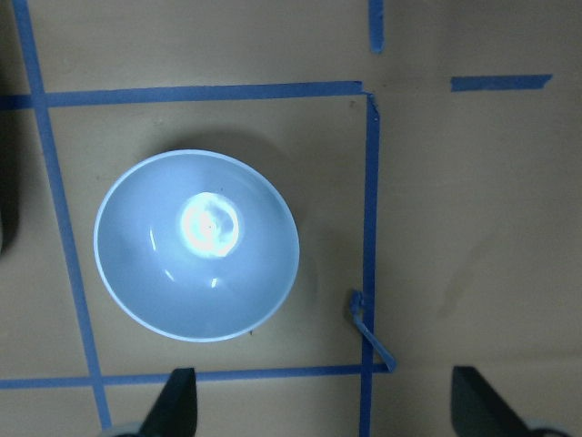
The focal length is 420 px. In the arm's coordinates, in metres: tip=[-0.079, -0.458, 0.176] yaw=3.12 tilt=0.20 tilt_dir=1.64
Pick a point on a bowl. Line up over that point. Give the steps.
Bowl: pixel (196, 240)
Spot straight below the gripper: (304, 223)
Gap right in the image: about -0.085 m
Gap up in the image: about -0.011 m
Image right, in the arm's axes = (cos(yaw), sin(yaw)) = (cos(3.12), sin(3.12)) = (-1.000, 0.022)
Image up, in the arm's axes = (-sin(yaw), cos(yaw)) = (-0.022, -1.000)
Move = gap right * image right + gap up * image up = -0.085 * (-1.000, 0.022) + (-0.011) * (-0.022, -1.000) = (0.085, 0.009) m
Goal = tip + move = (-0.079, -0.458) + (0.085, 0.009) = (0.006, -0.449) m
Distance to move = sqrt(0.085^2 + 0.009^2) = 0.085 m
Already lined up (within 0.02 m)? 0.085 >= 0.02, so no
